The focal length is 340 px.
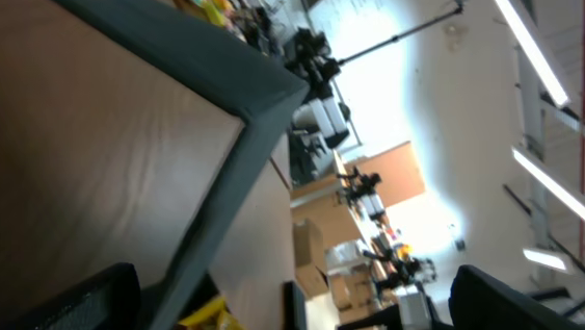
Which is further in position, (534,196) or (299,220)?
(534,196)

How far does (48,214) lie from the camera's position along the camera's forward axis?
0.27m

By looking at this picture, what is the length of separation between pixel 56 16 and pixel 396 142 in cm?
433.5

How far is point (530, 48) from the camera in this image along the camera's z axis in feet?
9.20

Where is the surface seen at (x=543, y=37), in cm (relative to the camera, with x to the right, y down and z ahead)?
(223.6, -112.7, 296.0)

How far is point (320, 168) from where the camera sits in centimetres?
433.5

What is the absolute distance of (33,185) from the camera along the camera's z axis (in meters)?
0.26

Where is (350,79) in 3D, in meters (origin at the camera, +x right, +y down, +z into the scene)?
(0.705, -1.034, 4.089)

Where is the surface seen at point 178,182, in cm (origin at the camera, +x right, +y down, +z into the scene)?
(-15.8, 2.4, 46.7)

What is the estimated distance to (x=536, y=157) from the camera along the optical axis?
3.81m

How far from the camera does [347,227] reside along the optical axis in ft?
9.94

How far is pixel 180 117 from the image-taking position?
1.779 feet

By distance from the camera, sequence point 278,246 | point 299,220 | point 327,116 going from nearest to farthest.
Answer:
point 278,246
point 327,116
point 299,220

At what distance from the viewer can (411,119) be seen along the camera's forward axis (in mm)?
4236

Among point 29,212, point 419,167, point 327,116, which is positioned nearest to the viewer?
point 29,212

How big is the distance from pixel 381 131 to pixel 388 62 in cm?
86.2

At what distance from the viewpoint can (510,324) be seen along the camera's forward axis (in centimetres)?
6.8

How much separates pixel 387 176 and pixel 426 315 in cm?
403.4

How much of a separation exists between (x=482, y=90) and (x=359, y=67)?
149.2cm

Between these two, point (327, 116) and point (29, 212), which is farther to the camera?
point (327, 116)

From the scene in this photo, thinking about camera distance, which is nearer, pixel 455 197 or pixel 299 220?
pixel 299 220

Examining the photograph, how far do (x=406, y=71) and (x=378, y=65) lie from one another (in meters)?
0.34

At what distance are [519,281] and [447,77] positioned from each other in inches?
134.67
